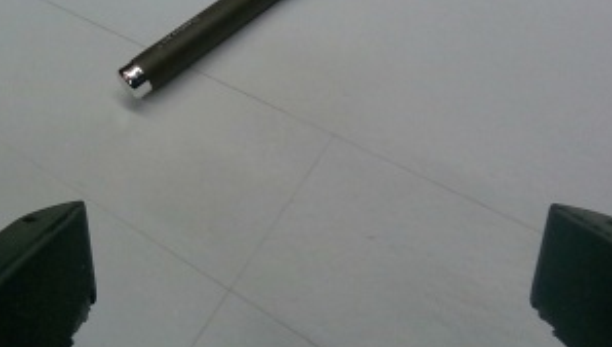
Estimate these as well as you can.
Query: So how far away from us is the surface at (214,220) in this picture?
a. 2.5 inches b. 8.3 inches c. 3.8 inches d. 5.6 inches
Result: b. 8.3 inches
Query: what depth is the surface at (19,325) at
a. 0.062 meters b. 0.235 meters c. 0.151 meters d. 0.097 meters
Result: a. 0.062 meters
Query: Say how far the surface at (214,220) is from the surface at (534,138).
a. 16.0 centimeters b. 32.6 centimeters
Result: a. 16.0 centimeters
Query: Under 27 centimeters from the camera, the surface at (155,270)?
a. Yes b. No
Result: a. Yes
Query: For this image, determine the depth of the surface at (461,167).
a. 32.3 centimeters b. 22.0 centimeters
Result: b. 22.0 centimeters
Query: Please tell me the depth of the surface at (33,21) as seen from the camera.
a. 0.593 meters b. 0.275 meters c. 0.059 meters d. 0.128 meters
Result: b. 0.275 meters
